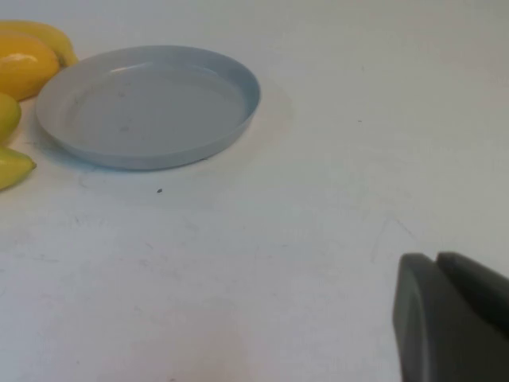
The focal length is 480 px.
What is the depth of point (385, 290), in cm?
29.5
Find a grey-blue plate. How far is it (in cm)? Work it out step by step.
Location: (152, 103)
Edges: (34, 108), (257, 108)
Size in the image = 257 − 34 = 223 px
Real size ≈ 18.8 cm
Depth = focal length × real size ÷ size in the image = 480 × 18.8 ÷ 223 = 40.5 cm
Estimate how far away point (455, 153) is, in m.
0.40
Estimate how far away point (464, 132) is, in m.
0.43
